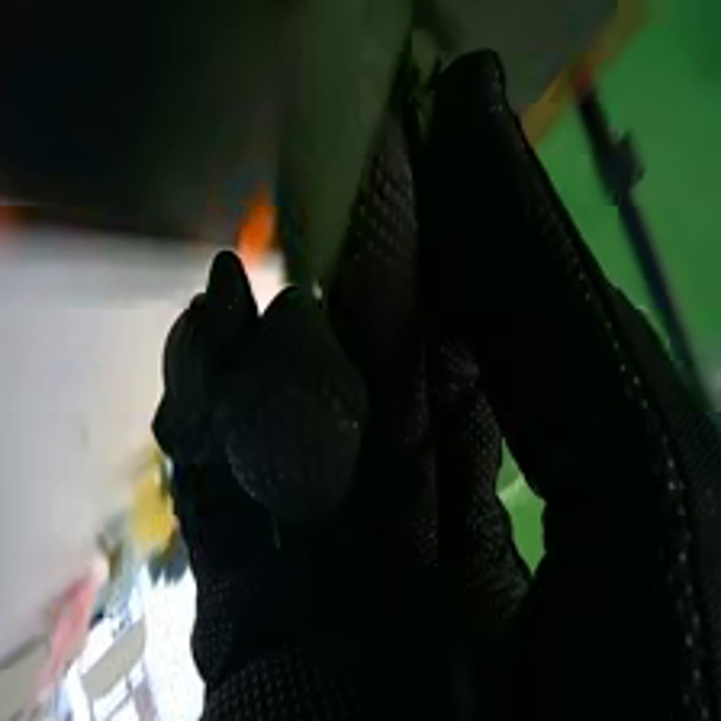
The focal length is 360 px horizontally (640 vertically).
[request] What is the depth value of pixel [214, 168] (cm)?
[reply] 10.2 centimeters or so.
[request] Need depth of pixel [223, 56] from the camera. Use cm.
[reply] The depth is 8.3 centimeters.
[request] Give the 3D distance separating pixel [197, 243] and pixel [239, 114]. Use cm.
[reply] approx 3.3 centimeters
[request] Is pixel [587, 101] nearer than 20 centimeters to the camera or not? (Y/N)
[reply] N
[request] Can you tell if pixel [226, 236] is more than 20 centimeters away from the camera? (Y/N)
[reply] N
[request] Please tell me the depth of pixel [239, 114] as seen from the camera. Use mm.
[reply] 95 millimeters or so.
